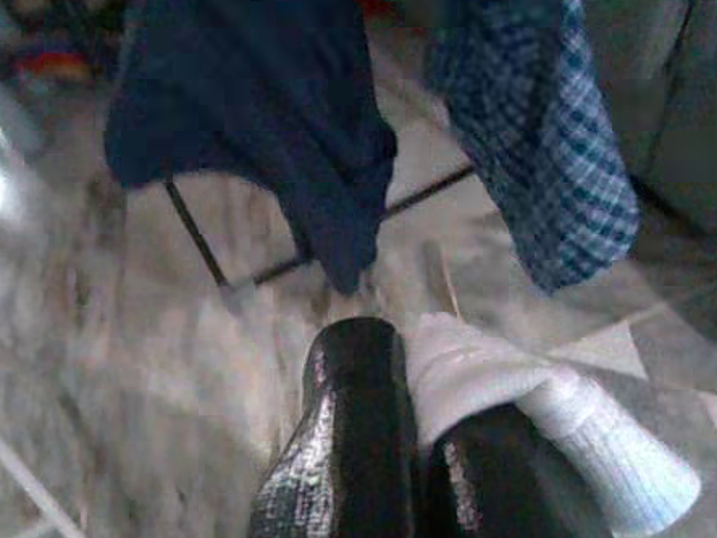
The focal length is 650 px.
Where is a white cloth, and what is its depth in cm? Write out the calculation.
Location: (549, 417)
Opposite edges: (407, 368), (697, 499)
Apparent size = √((697 - 407)² + (499 - 368)²) = 318 px
True size ≈ 3.5 cm
Depth = focal length · true size / apparent size = 650 · 3.5 / 318 = 7.2 cm
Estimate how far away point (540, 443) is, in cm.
6.5
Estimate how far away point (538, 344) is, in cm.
90.5
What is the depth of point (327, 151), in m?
0.464
